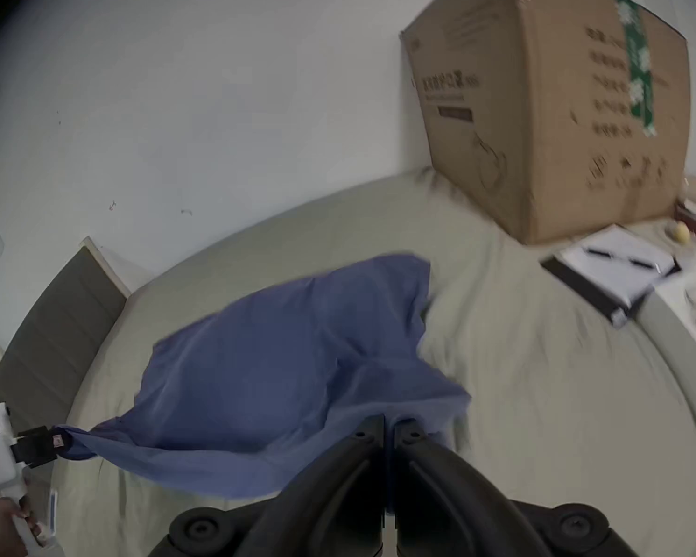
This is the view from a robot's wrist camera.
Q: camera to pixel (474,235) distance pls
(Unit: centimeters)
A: Approximately 45.9 centimeters.
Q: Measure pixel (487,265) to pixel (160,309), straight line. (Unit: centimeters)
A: They're about 89.8 centimeters apart.
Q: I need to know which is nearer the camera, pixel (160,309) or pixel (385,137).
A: Pixel (160,309) is the nearer one.
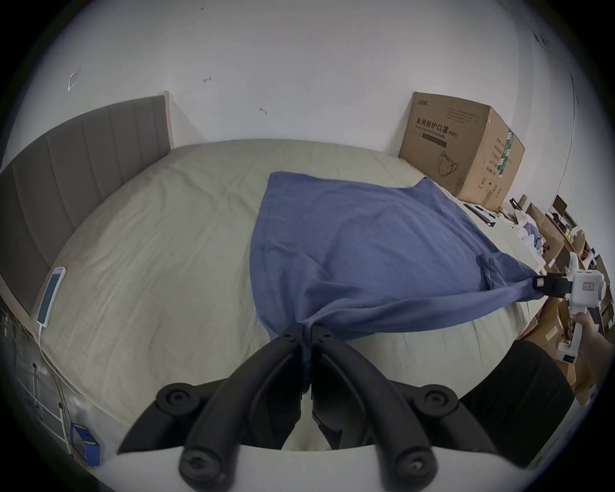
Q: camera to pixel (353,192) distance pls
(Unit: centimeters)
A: Approximately 44.9 centimeters.
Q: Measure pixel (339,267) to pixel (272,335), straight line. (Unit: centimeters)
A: They're about 13.2 centimeters apart.
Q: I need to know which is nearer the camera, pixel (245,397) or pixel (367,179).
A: Pixel (245,397) is the nearer one.
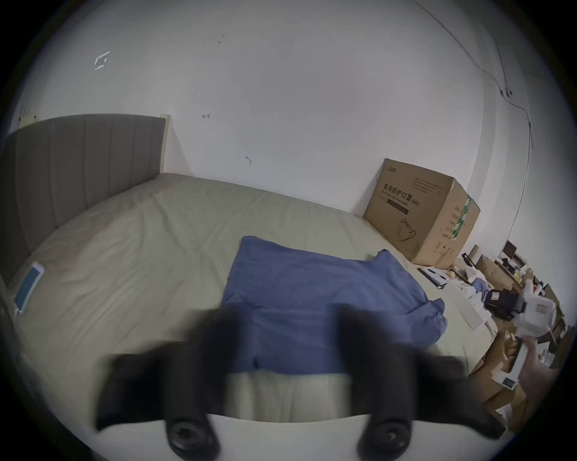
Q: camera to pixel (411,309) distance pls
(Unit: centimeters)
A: Approximately 39.3 centimeters.
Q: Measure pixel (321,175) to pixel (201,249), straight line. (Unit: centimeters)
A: They're about 92.3 centimeters apart.
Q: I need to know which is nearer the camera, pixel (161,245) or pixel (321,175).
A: Pixel (161,245) is the nearer one.
